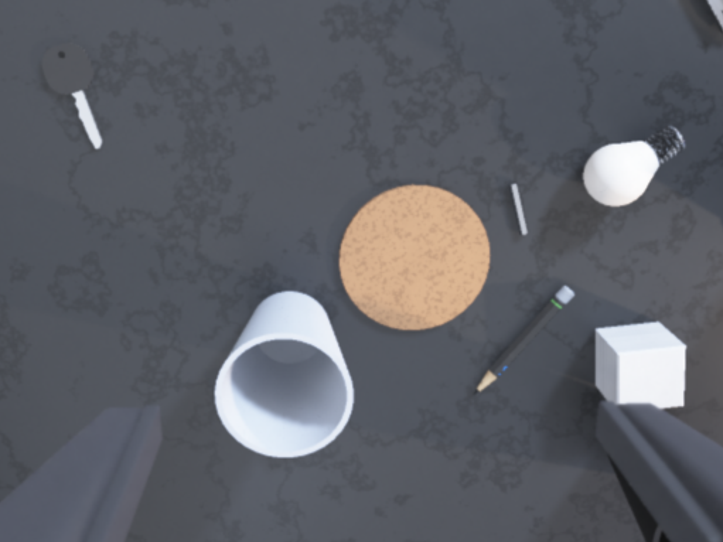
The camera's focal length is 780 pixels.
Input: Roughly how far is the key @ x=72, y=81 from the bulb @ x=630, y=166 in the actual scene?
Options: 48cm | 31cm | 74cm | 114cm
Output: 31cm
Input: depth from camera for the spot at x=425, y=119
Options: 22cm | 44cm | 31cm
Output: 44cm
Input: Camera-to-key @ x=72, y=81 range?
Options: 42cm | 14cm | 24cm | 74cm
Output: 42cm
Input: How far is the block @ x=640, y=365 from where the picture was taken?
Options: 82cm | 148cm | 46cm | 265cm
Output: 46cm
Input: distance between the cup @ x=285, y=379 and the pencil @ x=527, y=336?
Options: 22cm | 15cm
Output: 15cm
